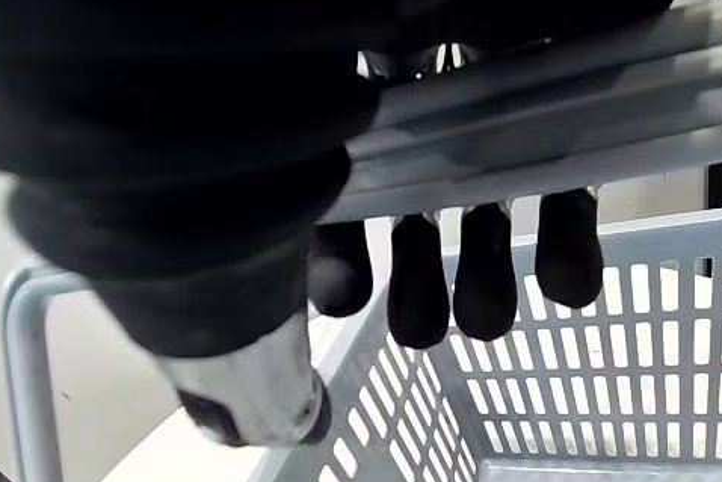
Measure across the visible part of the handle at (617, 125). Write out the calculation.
Physical span ≈ 2.6 cm
Edges: (600, 41), (628, 177)
Apparent span = √((628 - 600)² + (177 - 41)²) = 139 px
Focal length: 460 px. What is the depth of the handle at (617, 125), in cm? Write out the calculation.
Distance = focal length · physical span / apparent span = 460 · 2.6 / 139 = 8.6 cm
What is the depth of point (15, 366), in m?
0.11
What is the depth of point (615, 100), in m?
0.08
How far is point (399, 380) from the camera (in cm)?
27.6
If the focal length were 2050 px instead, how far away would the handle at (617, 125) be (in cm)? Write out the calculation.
Distance = focal length · physical span / apparent span = 2050 · 2.6 / 139 = 38.3 cm
